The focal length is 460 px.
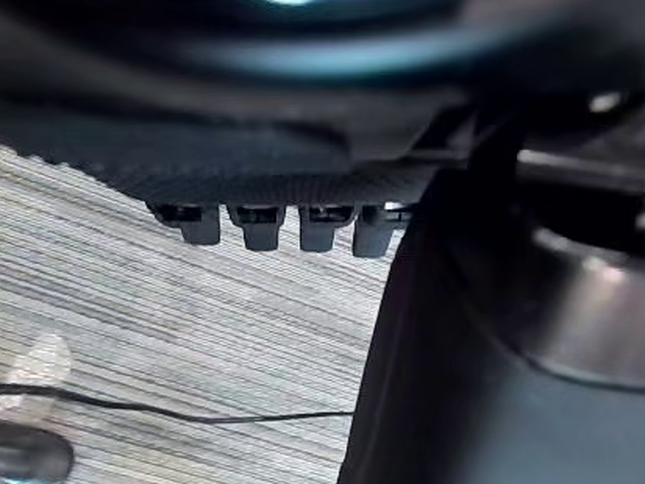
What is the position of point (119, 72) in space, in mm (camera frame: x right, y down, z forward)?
(-22, -18, 51)

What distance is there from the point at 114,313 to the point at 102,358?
0.06 meters

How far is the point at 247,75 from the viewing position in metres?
0.05

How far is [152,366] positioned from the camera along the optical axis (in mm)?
545

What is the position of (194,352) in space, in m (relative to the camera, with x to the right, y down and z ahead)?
(-0.161, 0.138, 0.561)

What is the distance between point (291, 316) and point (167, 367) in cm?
16.8

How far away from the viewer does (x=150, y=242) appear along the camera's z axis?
22.47 inches

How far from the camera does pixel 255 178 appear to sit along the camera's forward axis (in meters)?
0.08

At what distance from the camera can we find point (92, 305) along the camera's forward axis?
54.1 centimetres

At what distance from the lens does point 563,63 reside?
50 mm

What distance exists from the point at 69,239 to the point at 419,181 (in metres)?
0.57

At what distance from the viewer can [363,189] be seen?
75 mm

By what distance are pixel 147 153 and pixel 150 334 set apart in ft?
1.77

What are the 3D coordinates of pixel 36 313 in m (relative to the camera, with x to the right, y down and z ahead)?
(-0.336, 0.083, 0.523)

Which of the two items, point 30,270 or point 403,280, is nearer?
point 403,280

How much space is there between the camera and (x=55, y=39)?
48 mm

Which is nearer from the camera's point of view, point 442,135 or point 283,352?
point 442,135

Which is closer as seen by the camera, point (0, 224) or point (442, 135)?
point (442, 135)

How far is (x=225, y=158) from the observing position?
63 millimetres

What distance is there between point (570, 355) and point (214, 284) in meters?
0.56

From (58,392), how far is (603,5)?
0.61m
